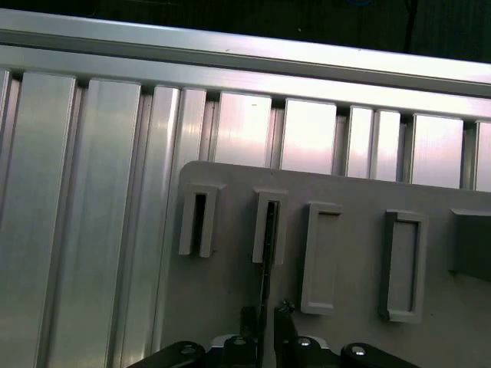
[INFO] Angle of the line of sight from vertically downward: 4°
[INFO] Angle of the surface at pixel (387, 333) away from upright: 88°
